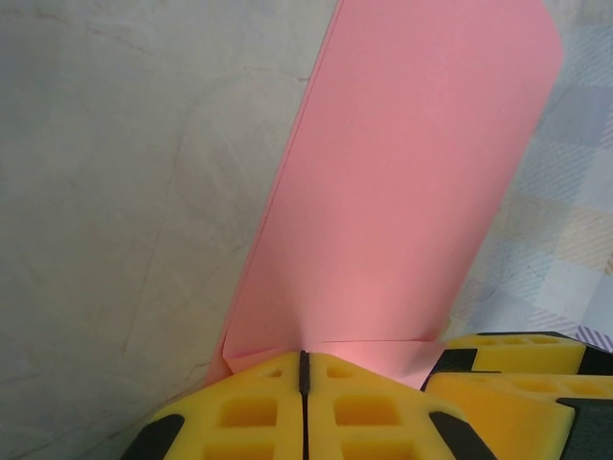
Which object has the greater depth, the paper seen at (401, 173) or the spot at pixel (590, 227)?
The spot at pixel (590, 227)
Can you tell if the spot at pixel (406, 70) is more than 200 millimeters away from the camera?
No
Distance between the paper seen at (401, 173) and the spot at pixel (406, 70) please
25 millimeters
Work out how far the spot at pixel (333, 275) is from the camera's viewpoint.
92 millimeters
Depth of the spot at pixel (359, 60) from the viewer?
75 millimeters
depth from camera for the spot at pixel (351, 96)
76 millimeters
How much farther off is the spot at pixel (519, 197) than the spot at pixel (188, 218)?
107 millimeters
